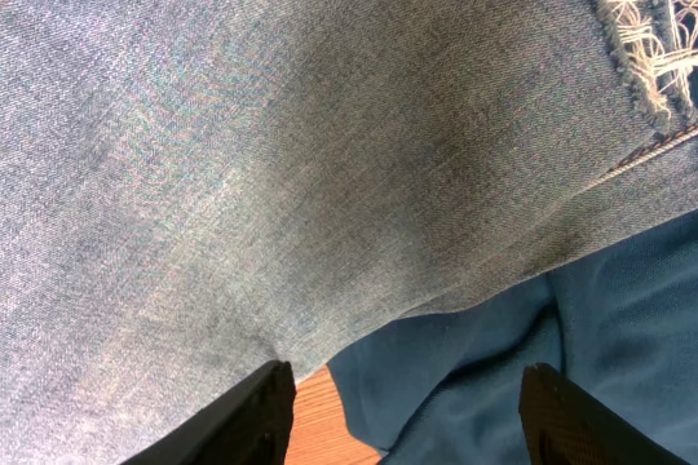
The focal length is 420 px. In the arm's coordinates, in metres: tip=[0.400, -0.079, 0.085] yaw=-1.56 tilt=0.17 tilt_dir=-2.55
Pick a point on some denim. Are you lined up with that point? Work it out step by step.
Denim: at (299, 168)
Going straight down, the gripper lands at: (387, 217)
Error right in the image: about -0.030 m
Error up in the image: about 0.018 m
Image right, in the arm's axes = (cos(yaw), sin(yaw)) = (cos(-1.56), sin(-1.56)) = (0.011, -1.000)
Image up, in the arm's axes = (-sin(yaw), cos(yaw)) = (1.000, 0.011)
Move = error right * image right + error up * image up = -0.030 * (0.011, -1.000) + 0.018 * (1.000, 0.011) = (0.018, 0.030) m
Target = tip + move = (0.400, -0.079) + (0.018, 0.030) = (0.418, -0.049) m
Distance to move = sqrt(0.018^2 + 0.030^2) = 0.035 m
Lined up (within 0.02 m)? 0.035 >= 0.02, so no
